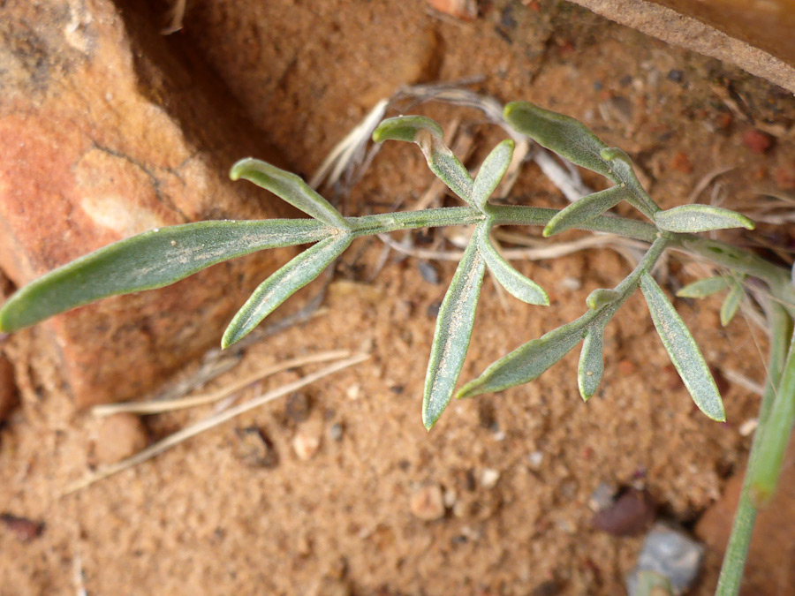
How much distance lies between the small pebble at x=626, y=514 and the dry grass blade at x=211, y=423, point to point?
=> Looks like 0.045m.
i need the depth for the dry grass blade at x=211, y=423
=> Depth: 0.108m.
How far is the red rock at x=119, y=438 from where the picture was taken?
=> Depth: 0.107m.
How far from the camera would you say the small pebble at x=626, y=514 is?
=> It's roughly 0.104m from the lens.
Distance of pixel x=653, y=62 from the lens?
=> It's 0.097m away.
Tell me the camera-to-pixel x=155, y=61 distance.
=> Roughly 0.094m.
